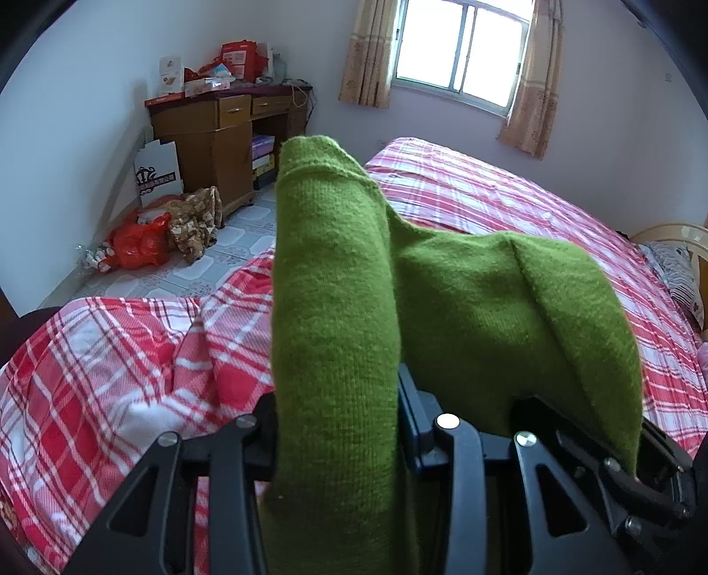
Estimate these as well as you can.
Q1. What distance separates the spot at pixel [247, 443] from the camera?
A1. I'd estimate 7.3 cm.

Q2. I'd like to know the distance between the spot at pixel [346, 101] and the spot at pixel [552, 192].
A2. Approximately 185.0 cm.

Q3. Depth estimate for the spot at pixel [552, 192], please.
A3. 164.4 cm.

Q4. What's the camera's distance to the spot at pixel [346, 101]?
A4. It's roughly 168.5 cm from the lens.

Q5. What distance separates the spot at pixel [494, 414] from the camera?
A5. About 10.7 cm.

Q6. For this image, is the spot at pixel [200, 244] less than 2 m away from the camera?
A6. Yes

